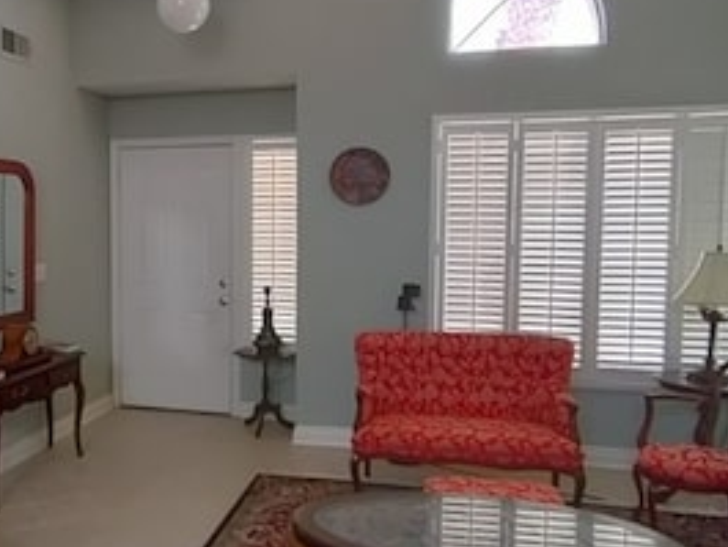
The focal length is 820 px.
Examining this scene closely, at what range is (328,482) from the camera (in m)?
4.76

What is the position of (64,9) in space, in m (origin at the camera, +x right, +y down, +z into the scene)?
(-2.05, -1.82, 5.37)

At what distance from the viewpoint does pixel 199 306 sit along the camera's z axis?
6.12 metres

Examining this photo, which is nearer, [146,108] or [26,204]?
[26,204]

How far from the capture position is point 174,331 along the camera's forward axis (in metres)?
6.18

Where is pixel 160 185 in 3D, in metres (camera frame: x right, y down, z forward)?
(-1.55, -0.67, 6.09)

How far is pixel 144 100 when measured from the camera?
601 cm

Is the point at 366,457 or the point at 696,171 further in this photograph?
the point at 696,171

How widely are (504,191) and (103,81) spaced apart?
2.78 metres

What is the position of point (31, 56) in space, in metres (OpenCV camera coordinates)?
(-2.10, -1.38, 4.91)

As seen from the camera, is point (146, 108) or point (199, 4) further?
point (146, 108)

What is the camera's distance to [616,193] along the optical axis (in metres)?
5.27

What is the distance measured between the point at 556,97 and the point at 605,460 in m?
2.22

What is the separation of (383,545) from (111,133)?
4319 millimetres

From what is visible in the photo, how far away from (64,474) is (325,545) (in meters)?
2.48

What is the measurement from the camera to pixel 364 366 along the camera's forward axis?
189 inches

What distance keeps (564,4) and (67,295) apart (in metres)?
3.70

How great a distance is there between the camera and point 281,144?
19.5ft

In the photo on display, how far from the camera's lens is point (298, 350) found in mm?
5559

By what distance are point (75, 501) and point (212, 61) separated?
2962 mm

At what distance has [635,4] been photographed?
5.18 metres
